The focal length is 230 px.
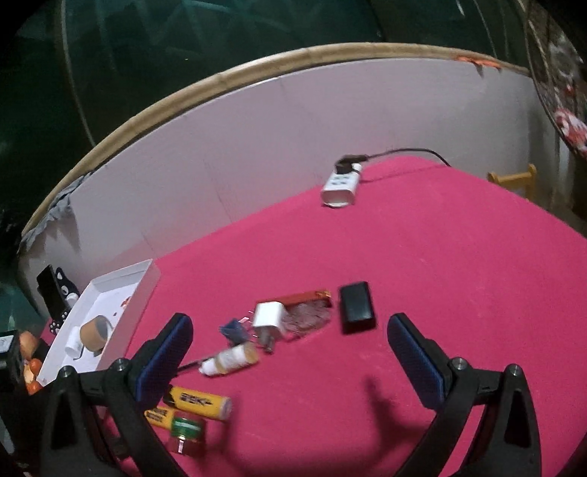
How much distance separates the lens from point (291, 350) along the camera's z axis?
19.6 cm

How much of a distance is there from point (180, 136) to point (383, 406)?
48.8cm

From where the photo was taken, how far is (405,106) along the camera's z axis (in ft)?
1.450

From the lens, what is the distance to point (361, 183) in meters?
0.425

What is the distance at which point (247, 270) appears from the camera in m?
0.321

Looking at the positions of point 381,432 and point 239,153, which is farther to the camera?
point 239,153

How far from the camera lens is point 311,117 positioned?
41.6cm

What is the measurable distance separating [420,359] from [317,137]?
1.451 ft

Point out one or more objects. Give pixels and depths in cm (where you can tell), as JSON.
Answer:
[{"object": "white charger plug", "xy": [267, 315], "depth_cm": 20.8}, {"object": "white power strip", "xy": [339, 185], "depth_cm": 38.0}, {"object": "brown cylinder", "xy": [94, 330]}, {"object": "white tray", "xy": [141, 293], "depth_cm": 31.8}, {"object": "white board", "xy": [255, 141], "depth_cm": 41.4}, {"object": "black box", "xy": [356, 306], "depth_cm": 19.0}]

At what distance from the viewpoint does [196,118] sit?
0.366m

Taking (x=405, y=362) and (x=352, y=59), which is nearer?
(x=405, y=362)

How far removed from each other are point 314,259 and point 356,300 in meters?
0.106

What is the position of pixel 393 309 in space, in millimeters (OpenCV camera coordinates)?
(93, 65, 194)

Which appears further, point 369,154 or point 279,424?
point 369,154

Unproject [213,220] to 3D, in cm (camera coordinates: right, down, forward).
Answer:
(-16.6, -3.8, 46.1)

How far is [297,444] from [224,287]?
226mm

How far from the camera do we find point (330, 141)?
0.446 meters

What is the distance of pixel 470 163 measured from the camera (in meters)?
0.559
